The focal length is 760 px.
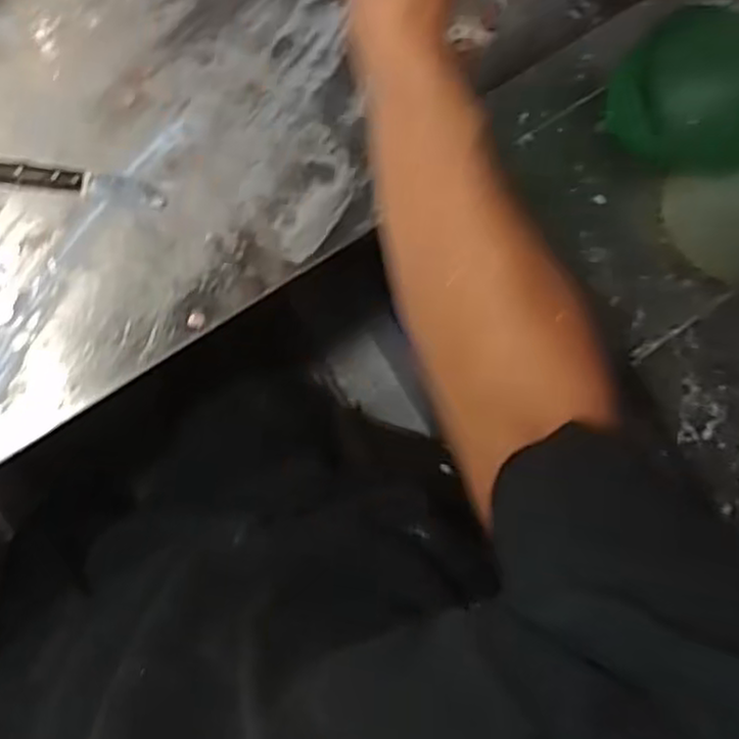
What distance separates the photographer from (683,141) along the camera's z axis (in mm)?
630

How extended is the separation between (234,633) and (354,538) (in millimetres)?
135

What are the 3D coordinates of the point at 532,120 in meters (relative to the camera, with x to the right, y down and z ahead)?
(0.122, -0.201, 0.616)

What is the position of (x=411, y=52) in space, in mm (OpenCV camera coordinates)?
(19, -158, 368)

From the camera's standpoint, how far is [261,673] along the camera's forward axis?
1.099ft

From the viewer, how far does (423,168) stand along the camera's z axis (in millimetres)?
392

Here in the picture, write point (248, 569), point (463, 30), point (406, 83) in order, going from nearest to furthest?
point (406, 83) < point (248, 569) < point (463, 30)

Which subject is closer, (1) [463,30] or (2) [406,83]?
(2) [406,83]

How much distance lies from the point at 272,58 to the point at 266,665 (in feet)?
1.34

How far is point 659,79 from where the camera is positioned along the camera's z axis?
626 millimetres

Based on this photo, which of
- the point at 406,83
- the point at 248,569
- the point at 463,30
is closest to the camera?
the point at 406,83

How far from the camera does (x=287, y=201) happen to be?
0.55 m

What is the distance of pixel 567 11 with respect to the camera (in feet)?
3.33

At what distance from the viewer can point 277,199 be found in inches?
21.65

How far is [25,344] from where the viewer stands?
1.611 feet

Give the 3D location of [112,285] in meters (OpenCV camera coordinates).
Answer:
(-0.185, -0.061, 0.511)

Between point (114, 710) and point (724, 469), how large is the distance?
1.688ft

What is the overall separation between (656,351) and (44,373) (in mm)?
468

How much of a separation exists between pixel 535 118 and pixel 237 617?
0.44 metres

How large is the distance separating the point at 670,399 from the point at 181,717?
47.1 cm

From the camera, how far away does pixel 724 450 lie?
0.68 m

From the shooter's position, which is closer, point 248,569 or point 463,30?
point 248,569
